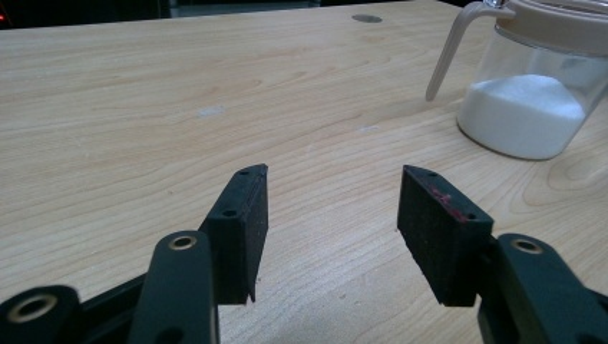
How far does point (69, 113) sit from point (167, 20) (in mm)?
252

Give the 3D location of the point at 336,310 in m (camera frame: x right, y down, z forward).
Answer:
(0.013, 0.058, 0.131)

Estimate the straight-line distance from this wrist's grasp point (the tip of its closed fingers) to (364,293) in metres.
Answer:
0.055

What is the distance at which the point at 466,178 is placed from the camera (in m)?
0.204

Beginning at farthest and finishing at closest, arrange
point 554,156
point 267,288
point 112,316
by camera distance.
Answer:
1. point 554,156
2. point 267,288
3. point 112,316

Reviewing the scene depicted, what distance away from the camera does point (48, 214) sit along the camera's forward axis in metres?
0.161

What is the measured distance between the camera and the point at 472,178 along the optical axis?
204mm

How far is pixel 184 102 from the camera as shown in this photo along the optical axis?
0.845 ft

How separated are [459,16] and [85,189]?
0.254 meters

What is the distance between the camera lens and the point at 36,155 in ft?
0.640

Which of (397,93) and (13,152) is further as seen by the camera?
(397,93)

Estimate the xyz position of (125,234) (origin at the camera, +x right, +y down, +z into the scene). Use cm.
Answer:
(-8.9, 3.1, 15.4)

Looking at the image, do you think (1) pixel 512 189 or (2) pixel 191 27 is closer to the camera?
(1) pixel 512 189

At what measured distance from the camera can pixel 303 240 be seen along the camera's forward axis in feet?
0.520

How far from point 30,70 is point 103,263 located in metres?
0.251

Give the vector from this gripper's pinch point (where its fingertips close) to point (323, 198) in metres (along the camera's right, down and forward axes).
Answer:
(0.001, 0.008, 0.069)

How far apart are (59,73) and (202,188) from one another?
0.218 metres

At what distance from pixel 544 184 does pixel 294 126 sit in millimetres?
175

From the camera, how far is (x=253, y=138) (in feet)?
0.737

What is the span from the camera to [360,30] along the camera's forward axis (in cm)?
44.5

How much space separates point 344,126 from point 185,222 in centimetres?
13.9

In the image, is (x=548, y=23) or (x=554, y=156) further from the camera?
(x=554, y=156)

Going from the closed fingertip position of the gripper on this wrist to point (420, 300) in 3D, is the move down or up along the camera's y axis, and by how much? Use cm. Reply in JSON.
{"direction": "down", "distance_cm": 4.9}

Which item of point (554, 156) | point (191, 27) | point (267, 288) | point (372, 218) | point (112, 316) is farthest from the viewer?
point (191, 27)

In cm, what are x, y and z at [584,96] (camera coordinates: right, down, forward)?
(17.5, -4.7, 19.3)

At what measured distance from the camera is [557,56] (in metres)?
0.181

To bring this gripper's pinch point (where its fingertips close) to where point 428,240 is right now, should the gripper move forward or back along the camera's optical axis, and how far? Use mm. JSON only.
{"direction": "back", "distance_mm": 30}
